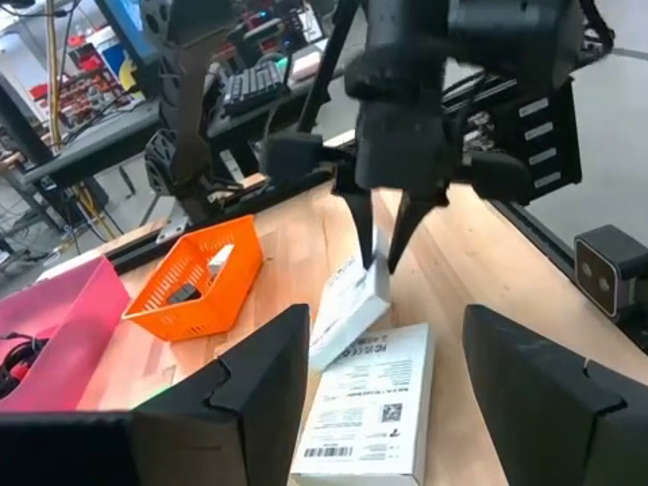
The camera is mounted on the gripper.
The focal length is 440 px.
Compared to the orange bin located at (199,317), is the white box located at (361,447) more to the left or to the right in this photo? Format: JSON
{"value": "right"}
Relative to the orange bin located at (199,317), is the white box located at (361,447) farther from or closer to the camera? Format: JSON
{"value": "closer"}
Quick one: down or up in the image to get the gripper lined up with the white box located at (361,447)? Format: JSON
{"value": "down"}
